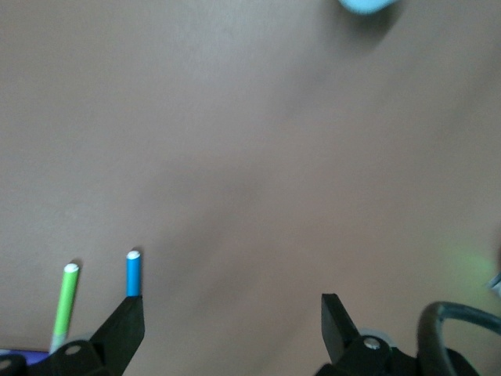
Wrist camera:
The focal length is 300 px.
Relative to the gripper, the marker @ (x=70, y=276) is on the left.
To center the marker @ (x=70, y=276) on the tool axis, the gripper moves 0.210 m to the left and 0.070 m down.
